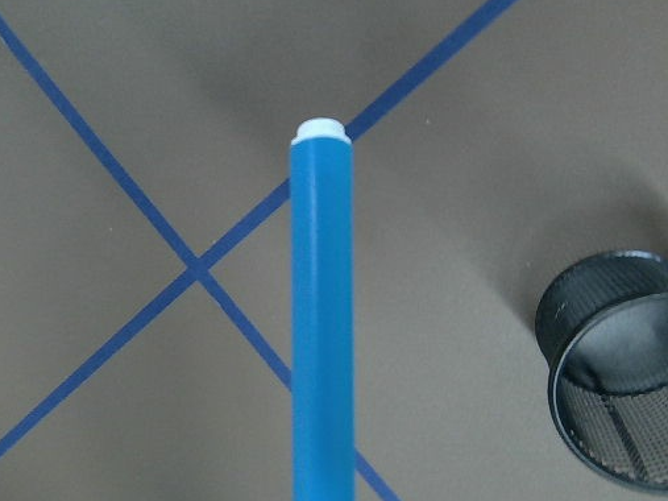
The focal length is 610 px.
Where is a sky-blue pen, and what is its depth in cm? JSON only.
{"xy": [320, 147], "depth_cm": 13.6}
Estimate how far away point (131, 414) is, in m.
0.448
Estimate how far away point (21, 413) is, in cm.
48.1
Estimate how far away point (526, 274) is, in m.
0.341
